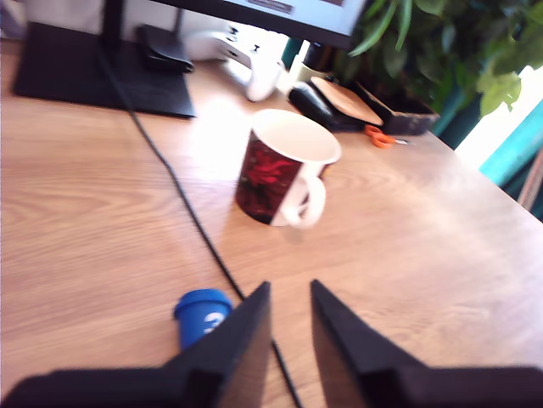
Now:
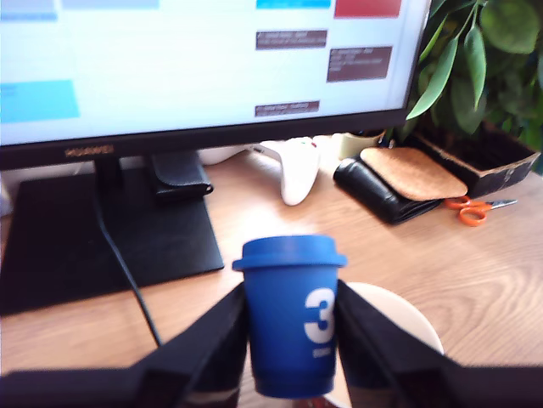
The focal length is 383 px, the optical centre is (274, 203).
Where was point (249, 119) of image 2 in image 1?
[240, 2]
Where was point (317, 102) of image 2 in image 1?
[292, 7]
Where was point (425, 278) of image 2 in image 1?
[338, 162]
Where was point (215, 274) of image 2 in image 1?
[186, 120]
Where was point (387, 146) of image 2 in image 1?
[331, 81]
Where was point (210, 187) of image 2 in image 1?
[191, 67]
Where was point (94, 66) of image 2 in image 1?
out of view
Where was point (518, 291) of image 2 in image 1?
[399, 184]
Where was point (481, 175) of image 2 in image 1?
[394, 114]
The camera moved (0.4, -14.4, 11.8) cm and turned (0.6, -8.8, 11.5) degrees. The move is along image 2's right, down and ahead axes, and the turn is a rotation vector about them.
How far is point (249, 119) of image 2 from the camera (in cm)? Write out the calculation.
Match in image 1: (240, 2)
Lens distortion: small
Corrected for the turn = (240, 2) rotated by (-0.6, 8.8, -11.5) degrees = (260, 14)
Parallax in y = 14 - 119 = -105 px
Pixels from centre = 14 - 203 = -189 px
Depth = (focal length * move down - pixels from centre * move ahead) / parallax = (383 * (-14.4) - (-189) * 11.8) / (-105) = (-5515.2 - (-2230.2)) / (-105) = -3285 / (-105) = 31.3 cm
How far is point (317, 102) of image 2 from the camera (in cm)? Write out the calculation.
Match in image 1: (292, 7)
Lens distortion: small
Corrected for the turn = (292, 7) rotated by (-0.6, 8.8, -11.5) degrees = (311, 4)
Parallax in y = 4 - 102 = -98 px
Pixels from centre = 4 - 203 = -199 px
Depth = (focal length * move down - pixels from centre * move ahead) / parallax = (383 * (-14.4) - (-199) * 11.8) / (-98) = (-5515.2 - (-2348.2)) / (-98) = -3167 / (-98) = 32.3 cm
